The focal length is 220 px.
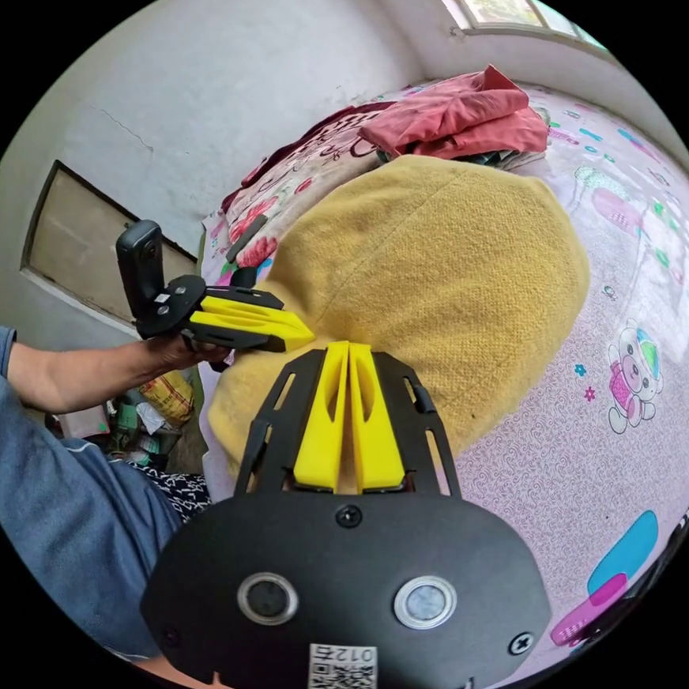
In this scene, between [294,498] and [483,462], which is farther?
[483,462]

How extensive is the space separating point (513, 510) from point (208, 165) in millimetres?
2347

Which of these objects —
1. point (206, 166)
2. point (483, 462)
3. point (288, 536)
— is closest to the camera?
point (288, 536)

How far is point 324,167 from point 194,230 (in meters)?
1.505

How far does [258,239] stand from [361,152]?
0.534 metres

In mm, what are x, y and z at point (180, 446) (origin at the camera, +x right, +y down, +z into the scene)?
(-1997, 1247, 2088)

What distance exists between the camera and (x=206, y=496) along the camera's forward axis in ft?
1.318

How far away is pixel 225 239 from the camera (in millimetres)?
1086

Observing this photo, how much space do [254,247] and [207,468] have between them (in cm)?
68.1

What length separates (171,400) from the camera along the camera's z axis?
2079mm

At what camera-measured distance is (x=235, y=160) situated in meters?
1.309

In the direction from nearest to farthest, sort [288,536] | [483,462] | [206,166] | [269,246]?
1. [288,536]
2. [483,462]
3. [269,246]
4. [206,166]

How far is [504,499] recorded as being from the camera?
0.641ft

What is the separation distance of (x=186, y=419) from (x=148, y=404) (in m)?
0.581

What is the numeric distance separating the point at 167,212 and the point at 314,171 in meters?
1.489

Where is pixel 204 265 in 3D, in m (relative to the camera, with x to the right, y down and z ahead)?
(-0.808, -0.452, 1.080)

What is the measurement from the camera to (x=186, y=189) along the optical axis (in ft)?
4.153

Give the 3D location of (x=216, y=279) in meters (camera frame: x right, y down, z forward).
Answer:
(-0.578, -0.293, 0.875)

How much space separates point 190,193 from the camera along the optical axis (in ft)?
4.291

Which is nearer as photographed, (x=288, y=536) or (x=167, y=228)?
(x=288, y=536)

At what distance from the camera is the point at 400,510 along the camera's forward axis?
4.6 cm

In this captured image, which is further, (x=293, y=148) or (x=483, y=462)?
(x=293, y=148)

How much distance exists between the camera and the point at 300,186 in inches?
30.31
